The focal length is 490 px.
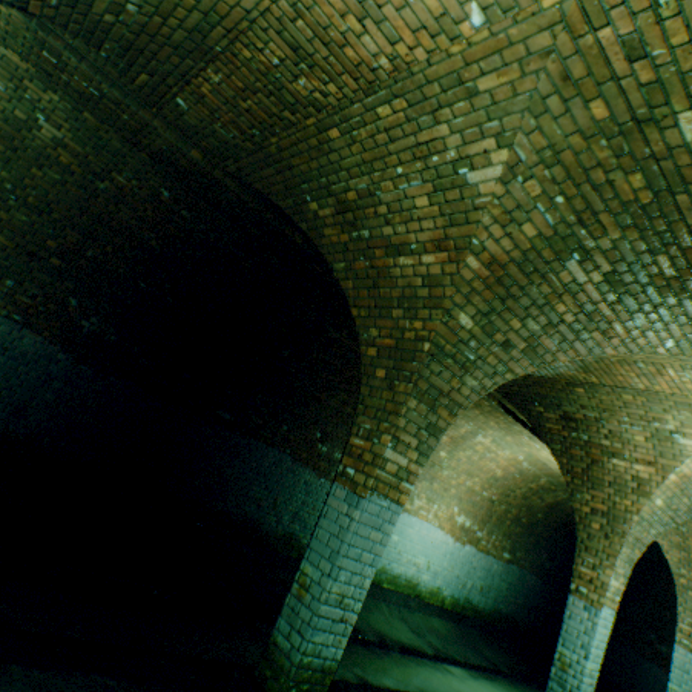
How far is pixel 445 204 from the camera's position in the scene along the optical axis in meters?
3.69

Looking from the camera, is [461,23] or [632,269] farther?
[632,269]

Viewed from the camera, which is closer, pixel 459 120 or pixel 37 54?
pixel 459 120

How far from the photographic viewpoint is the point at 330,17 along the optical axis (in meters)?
3.03

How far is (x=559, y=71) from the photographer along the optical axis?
264 cm

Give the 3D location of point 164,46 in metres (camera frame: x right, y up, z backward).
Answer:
(-1.47, 2.44, -3.86)

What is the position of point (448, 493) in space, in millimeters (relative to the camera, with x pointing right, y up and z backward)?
(2569, -3631, -12474)

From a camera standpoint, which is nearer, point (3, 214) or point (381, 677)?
point (3, 214)

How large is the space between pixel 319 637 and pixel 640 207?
3.96m

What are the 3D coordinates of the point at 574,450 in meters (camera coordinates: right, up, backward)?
(3.49, -1.57, -7.57)

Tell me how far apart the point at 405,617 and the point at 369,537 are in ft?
27.9

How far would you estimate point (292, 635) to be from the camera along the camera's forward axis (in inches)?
158

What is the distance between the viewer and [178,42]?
3.77 m

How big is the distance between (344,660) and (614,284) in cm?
695

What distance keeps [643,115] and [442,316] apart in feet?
6.34

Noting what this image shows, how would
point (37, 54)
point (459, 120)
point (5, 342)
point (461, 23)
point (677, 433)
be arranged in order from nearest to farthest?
point (461, 23) → point (459, 120) → point (37, 54) → point (677, 433) → point (5, 342)

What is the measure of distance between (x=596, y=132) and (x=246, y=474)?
7.89 meters

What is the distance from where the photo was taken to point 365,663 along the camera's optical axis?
8.22 meters

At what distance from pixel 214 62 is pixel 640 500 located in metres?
7.47

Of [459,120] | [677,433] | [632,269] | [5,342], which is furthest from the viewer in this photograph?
[5,342]

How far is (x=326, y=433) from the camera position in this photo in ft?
32.9

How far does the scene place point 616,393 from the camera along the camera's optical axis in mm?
6470

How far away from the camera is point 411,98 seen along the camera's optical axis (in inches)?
130
